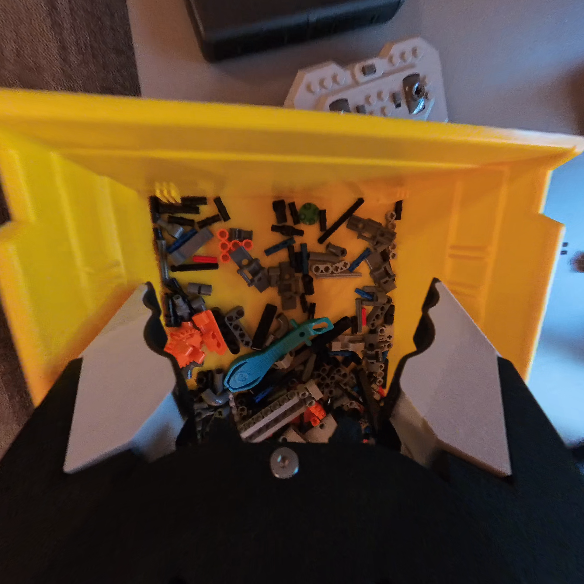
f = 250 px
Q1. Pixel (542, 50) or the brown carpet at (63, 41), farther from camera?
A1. The brown carpet at (63, 41)

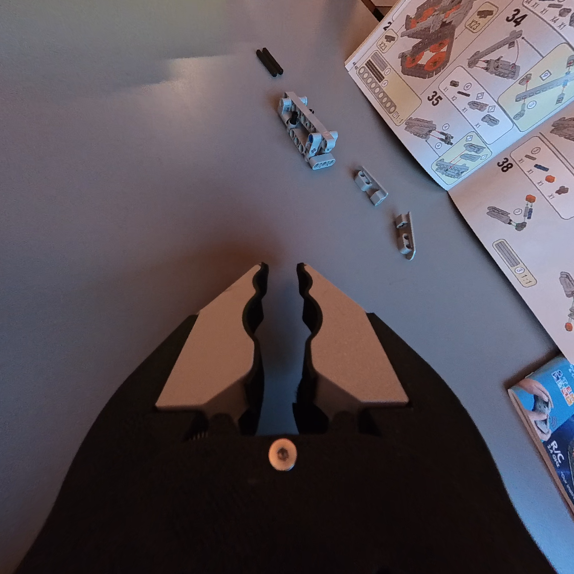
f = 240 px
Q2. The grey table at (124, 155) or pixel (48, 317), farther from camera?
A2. The grey table at (124, 155)

